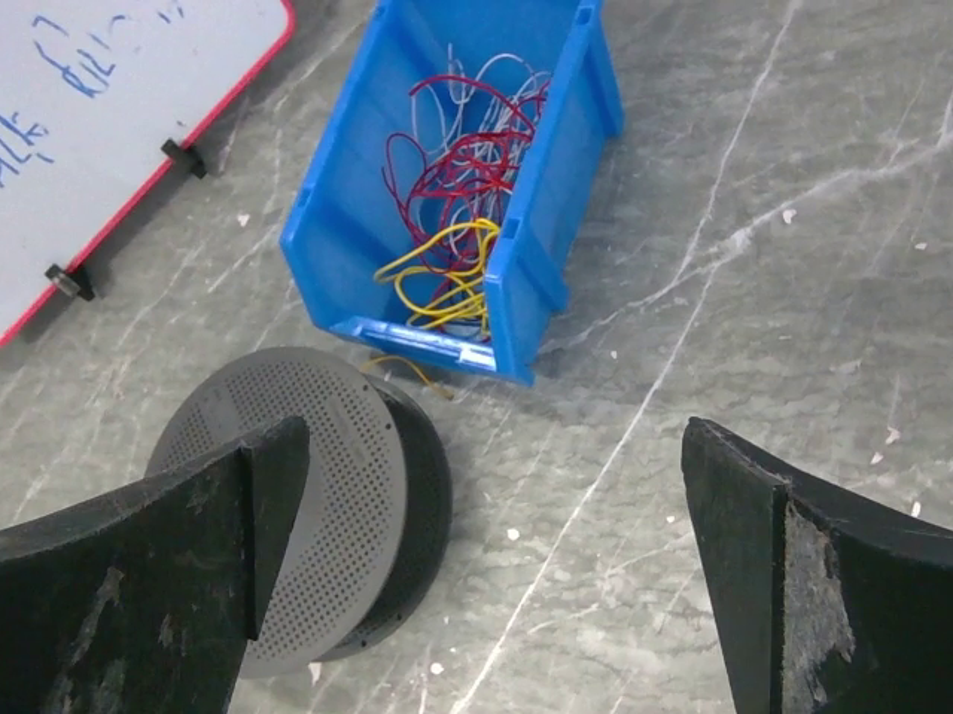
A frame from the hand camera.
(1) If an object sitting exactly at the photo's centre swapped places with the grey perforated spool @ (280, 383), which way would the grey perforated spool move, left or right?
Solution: right
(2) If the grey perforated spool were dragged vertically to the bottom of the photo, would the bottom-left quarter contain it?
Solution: yes
